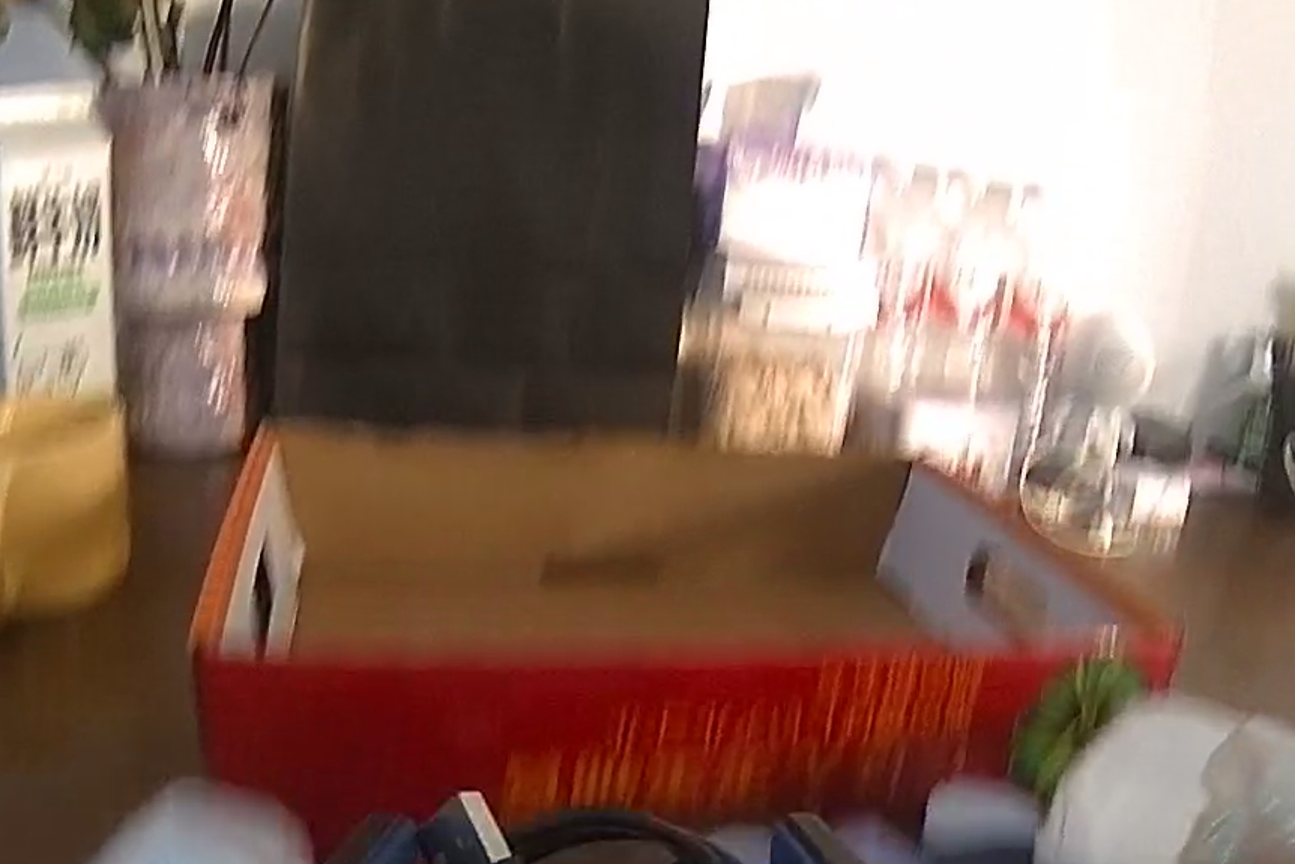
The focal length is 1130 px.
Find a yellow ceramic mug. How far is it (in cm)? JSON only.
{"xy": [24, 474], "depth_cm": 43.1}
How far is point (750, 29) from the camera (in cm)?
73.6
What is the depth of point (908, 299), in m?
0.774
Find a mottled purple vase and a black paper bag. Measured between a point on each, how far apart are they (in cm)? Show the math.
Mottled purple vase: at (193, 140), depth ~ 60.6 cm
Black paper bag: at (493, 126), depth ~ 64.5 cm
Offset in the image plane ~ 17.9 cm
Depth offset = 64.5 - 60.6 = 3.9 cm
Total distance = sqrt(offset in the image plane**2 + depth offset**2) = sqrt(17.9**2 + 3.9**2) = 18.3 cm
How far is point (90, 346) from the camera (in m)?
0.615
